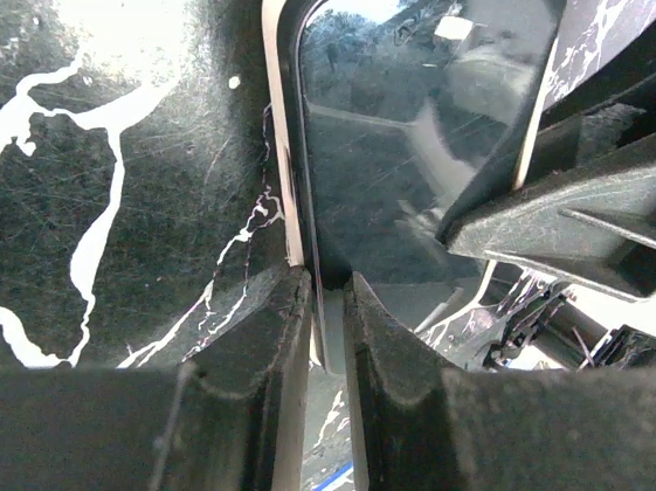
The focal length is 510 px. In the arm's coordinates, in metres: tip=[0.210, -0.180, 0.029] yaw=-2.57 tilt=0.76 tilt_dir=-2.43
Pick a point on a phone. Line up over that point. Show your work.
Phone: at (413, 16)
Going straight down, the gripper lands at: (325, 275)
Error right in the image: about 0.023 m
Error up in the image: about 0.072 m
Image right, in the arm's axes = (cos(yaw), sin(yaw)) = (cos(-2.57), sin(-2.57)) = (-0.841, -0.541)
Image up, in the arm's axes = (-sin(yaw), cos(yaw)) = (0.541, -0.841)
Move = error right * image right + error up * image up = 0.023 * (-0.841, -0.541) + 0.072 * (0.541, -0.841) = (0.020, -0.073) m
Target = tip + move = (0.210, -0.180) + (0.020, -0.073) = (0.230, -0.253) m
Length of the move = sqrt(0.020^2 + (-0.073)^2) = 0.076 m
Already lined up (within 0.02 m)? 0.076 >= 0.02, so no
